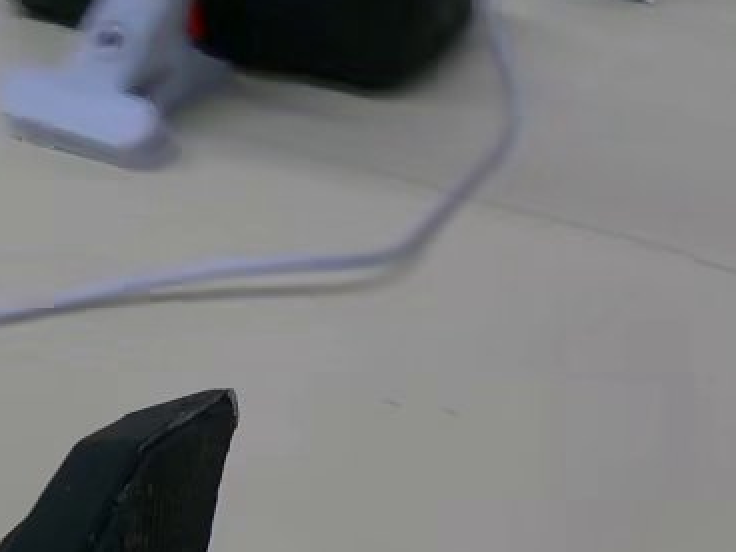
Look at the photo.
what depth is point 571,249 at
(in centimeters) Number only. 30.5
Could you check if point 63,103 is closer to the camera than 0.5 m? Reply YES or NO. YES
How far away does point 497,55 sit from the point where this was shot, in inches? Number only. 18.5
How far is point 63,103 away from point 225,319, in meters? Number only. 0.136
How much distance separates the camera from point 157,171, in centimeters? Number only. 32.8
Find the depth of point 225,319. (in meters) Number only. 0.259
